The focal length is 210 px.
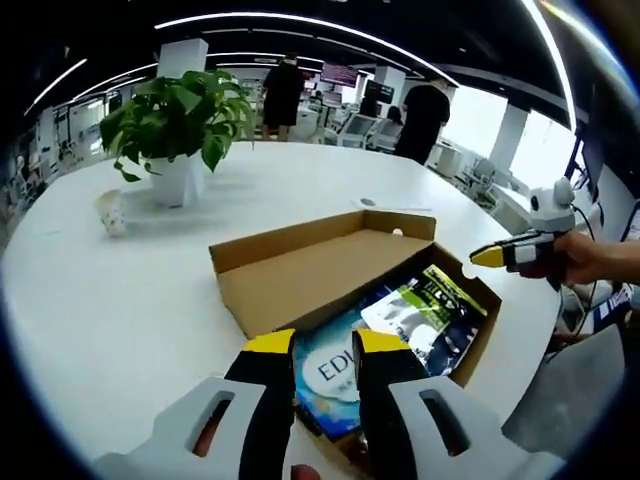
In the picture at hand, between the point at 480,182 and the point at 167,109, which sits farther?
the point at 480,182

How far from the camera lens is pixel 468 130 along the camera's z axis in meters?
3.983

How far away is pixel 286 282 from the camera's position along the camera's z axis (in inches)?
9.22

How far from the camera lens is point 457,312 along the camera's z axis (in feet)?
0.736

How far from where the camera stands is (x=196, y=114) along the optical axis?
282mm

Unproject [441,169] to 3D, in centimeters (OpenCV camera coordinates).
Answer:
(264.1, -160.4, 420.9)

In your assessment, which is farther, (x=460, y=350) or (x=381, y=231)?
(x=381, y=231)

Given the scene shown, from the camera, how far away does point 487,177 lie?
339.3cm

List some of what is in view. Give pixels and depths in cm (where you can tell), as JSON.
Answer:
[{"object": "small pale cup", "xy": [112, 213]}, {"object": "white pot", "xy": [171, 181], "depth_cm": 34.4}, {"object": "white tabletop", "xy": [110, 290]}, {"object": "leafy green plant", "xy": [178, 113], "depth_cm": 24.6}]

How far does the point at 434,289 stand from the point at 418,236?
11.3cm

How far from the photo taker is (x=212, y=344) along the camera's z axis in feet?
0.667

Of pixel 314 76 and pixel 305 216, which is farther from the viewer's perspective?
pixel 314 76

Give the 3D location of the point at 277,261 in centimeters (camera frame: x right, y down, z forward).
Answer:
(-7.1, 3.3, 29.6)

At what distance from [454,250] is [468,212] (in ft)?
1.241

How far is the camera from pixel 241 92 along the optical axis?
1.259 feet

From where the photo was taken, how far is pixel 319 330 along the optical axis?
0.210m

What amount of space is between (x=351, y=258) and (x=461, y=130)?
5.920 m

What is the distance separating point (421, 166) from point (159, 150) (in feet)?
4.146
